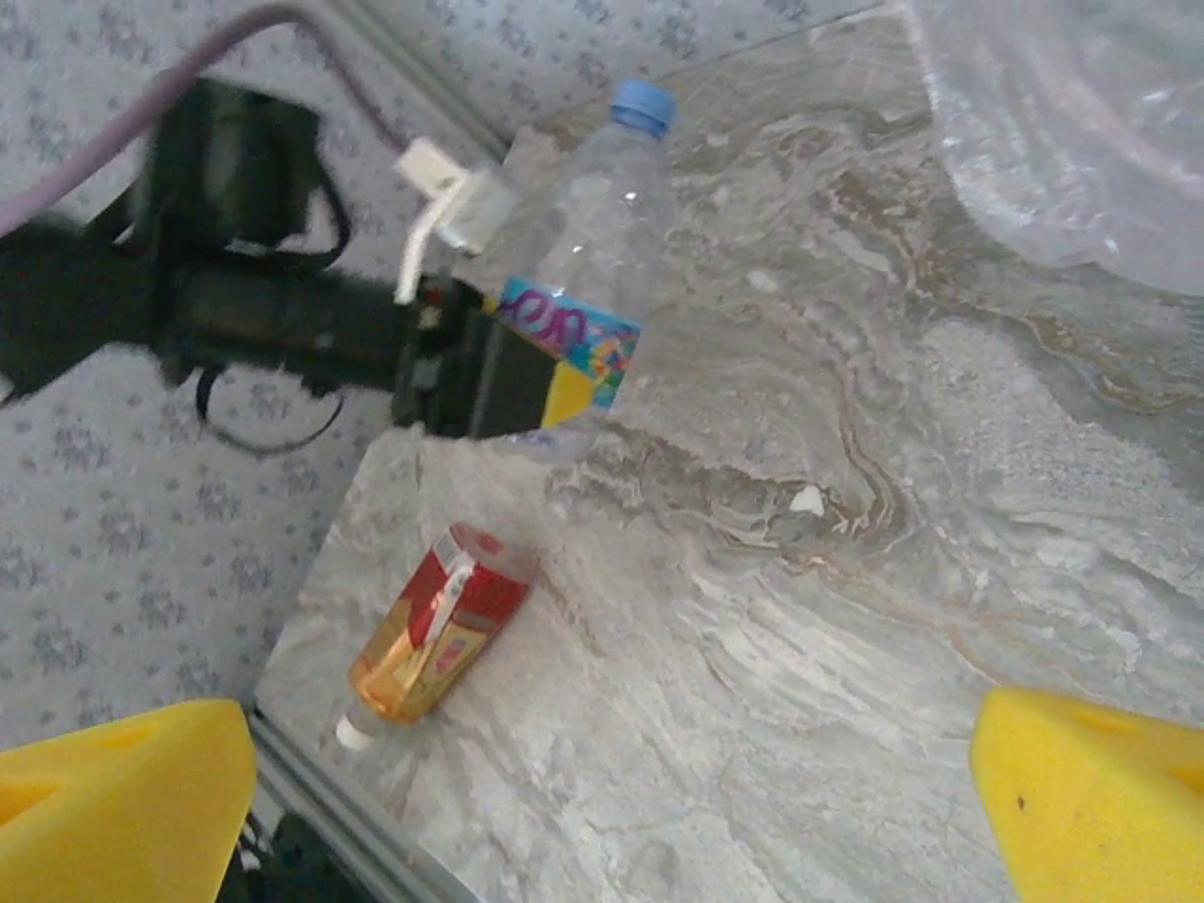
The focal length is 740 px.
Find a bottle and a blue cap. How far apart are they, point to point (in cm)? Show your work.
Bottle: pixel (578, 290), depth ≈ 36.4 cm
Blue cap: pixel (646, 108), depth ≈ 36.2 cm
Offset across the image ≈ 9.6 cm
Depth offset = 36.4 − 36.2 = 0.2 cm
Straight-line distance = √(offset across the image² + depth offset²) = √(9.6² + 0.2²) = 9.6 cm
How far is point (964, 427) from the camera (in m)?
0.386
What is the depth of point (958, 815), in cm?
31.5
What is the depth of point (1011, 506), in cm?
35.5
